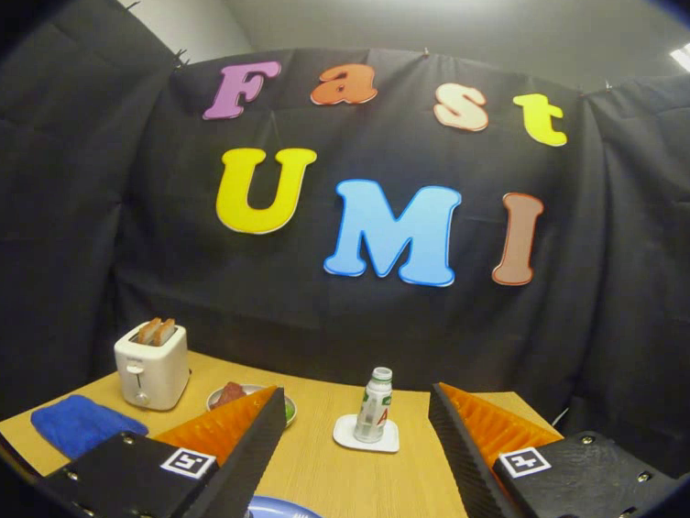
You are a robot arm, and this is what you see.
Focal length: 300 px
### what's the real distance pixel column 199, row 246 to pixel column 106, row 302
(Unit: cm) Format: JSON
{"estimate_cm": 51.2}

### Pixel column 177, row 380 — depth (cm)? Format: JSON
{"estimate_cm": 54.7}

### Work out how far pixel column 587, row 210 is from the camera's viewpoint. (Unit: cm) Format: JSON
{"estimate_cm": 62.6}

